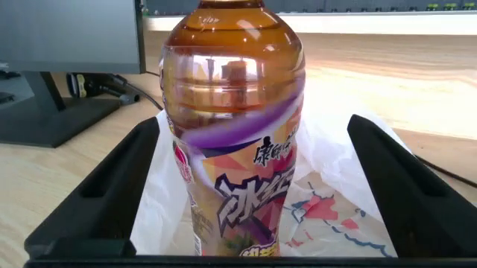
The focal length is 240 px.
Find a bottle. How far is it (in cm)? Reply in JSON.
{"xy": [232, 81], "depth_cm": 8.8}
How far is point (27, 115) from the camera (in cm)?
49.3
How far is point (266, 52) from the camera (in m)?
0.089
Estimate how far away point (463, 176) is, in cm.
31.4
